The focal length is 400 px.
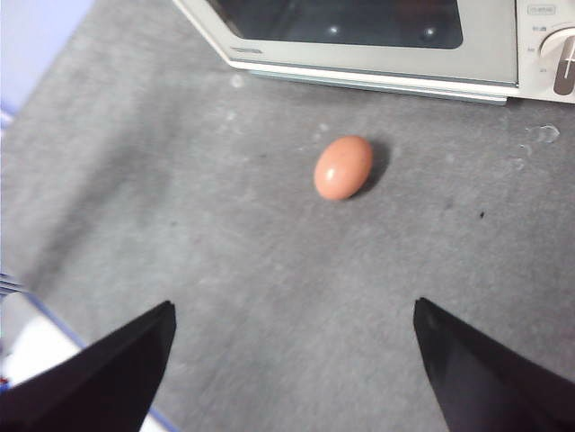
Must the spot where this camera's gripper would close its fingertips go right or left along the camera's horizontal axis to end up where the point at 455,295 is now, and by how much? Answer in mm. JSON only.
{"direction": "right", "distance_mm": 112}

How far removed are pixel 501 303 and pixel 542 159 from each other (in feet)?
0.360

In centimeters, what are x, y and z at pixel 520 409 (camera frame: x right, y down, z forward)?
(4.1, 3.5, 7.3)

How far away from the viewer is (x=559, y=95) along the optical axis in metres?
0.271

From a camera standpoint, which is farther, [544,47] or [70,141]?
[70,141]

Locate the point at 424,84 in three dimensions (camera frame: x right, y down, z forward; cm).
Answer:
(10.5, -10.5, 32.9)

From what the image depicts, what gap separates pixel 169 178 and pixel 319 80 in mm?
203

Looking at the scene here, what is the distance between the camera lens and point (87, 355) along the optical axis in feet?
0.289

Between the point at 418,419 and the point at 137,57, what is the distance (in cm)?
58.5

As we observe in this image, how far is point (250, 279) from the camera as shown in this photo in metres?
0.367

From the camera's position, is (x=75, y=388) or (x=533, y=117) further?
(x=533, y=117)

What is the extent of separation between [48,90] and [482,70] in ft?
2.254

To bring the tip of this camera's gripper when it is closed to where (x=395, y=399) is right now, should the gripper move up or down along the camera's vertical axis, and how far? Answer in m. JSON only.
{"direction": "down", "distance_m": 0.096}

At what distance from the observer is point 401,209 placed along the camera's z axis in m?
0.329

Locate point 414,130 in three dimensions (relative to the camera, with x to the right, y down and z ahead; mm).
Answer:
(104, -73, 351)

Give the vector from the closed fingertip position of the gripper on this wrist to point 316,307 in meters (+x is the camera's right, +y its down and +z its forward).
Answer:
(0.017, 0.046, 0.205)

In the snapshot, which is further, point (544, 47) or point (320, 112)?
point (320, 112)

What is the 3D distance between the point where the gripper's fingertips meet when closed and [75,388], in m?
0.063

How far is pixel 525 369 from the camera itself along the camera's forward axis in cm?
8.0

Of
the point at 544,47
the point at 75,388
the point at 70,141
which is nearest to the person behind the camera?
the point at 75,388

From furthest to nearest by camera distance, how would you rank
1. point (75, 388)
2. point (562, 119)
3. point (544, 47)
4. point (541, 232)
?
1. point (562, 119)
2. point (541, 232)
3. point (544, 47)
4. point (75, 388)

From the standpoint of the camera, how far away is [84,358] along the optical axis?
0.087m

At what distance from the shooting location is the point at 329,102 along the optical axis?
406 millimetres

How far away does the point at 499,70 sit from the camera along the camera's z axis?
0.282 meters

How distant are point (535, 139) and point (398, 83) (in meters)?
0.115

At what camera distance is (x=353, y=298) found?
1.042ft

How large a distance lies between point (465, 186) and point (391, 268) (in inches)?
3.34
